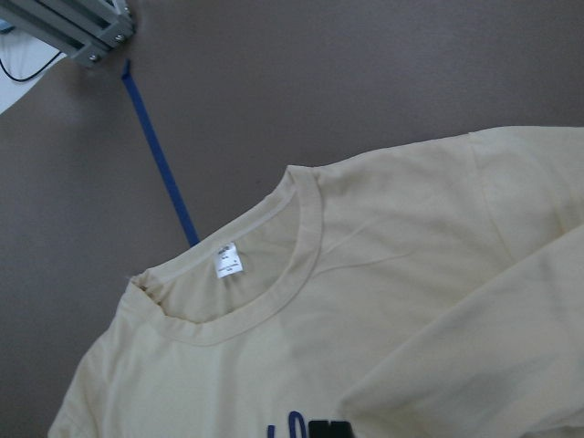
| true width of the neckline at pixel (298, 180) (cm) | 9 |
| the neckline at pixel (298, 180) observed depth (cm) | 36 |
